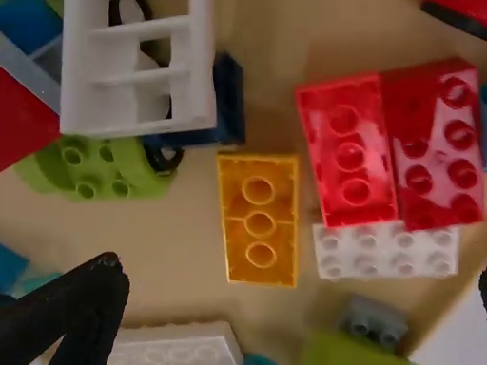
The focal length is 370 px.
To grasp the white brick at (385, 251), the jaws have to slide right.
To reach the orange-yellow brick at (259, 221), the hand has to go left.
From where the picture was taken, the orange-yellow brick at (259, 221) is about 0.161 meters away.
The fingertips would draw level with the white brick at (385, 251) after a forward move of 0.062 meters.
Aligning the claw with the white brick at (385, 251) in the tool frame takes 0.039 meters to the right and 0.050 meters down.
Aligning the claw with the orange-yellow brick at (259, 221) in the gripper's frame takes 0.018 meters to the left and 0.030 meters down.
